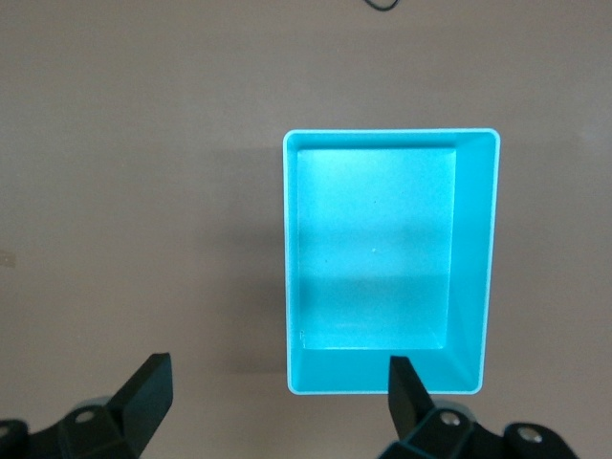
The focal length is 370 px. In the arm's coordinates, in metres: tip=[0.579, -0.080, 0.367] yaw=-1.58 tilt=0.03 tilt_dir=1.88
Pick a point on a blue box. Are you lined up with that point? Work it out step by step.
Blue box: pixel (483, 259)
Where the gripper would land: (304, 240)
Gap right in the image ≈ 0.214 m
Gap up in the image ≈ -0.011 m
Image right, in the arm's axes = (cos(yaw), sin(yaw)) = (cos(-1.58), sin(-1.58)) = (-0.009, -1.000)
Image up, in the arm's axes = (-sin(yaw), cos(yaw)) = (1.000, -0.009)
Move = gap right · image right + gap up · image up = 0.214 · (-0.009, -1.000) + (-0.011) · (1.000, -0.009) = (-0.013, -0.214) m
Goal = tip + move = (0.579, -0.080) + (-0.013, -0.214) = (0.566, -0.294) m
Distance to move = √((-0.013)² + (-0.214)²) = 0.214 m
Lined up (within 0.02 m)? 0.214 ≥ 0.02, so no
